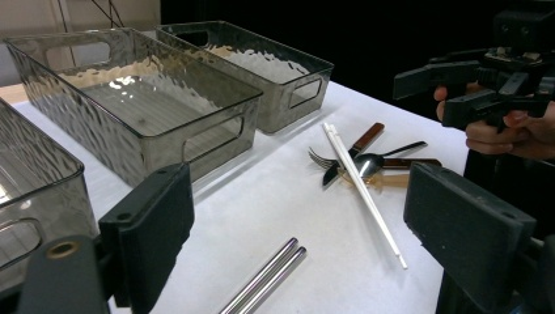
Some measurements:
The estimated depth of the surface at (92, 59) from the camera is 404 mm.
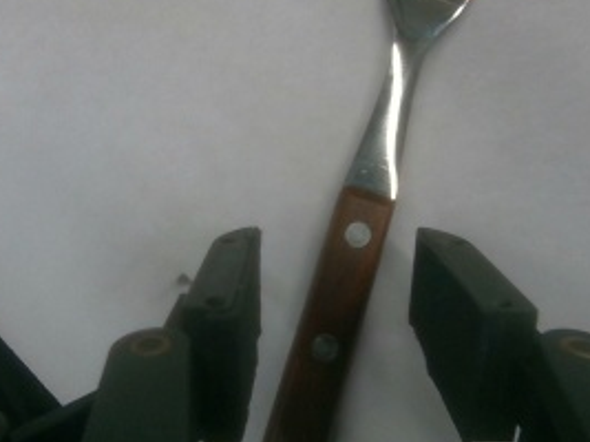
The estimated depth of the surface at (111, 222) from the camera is 125 mm.
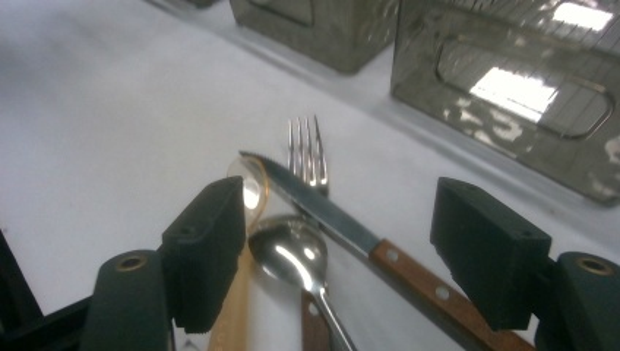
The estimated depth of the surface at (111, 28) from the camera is 336 mm.
